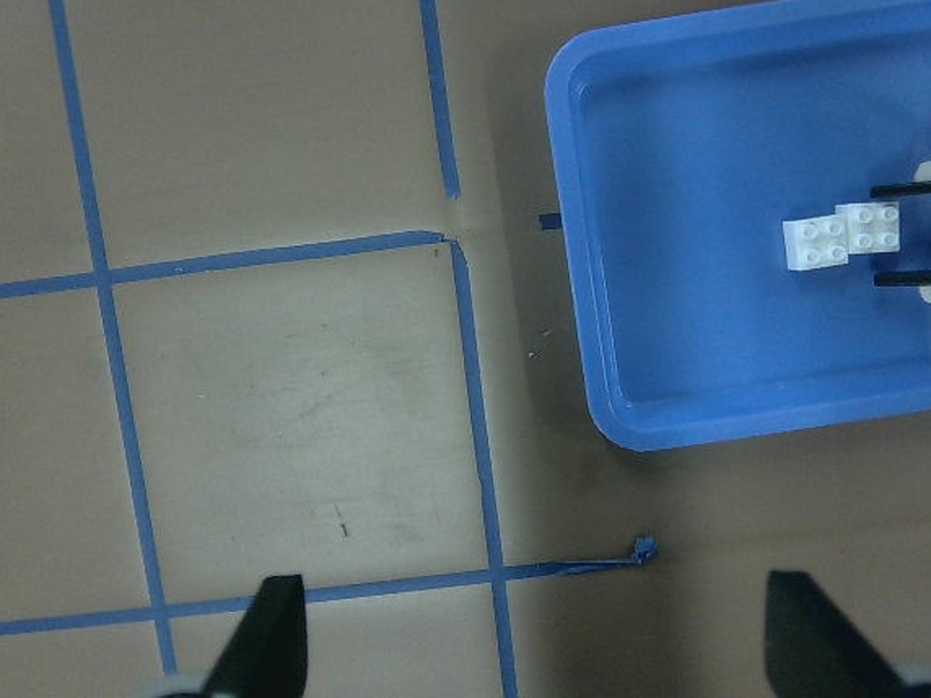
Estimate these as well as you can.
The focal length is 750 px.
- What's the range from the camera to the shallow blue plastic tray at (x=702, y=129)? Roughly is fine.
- approx. 49 cm
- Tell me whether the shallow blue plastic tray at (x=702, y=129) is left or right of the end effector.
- right
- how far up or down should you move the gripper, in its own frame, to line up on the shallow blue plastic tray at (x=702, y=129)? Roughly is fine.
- up by 14 cm
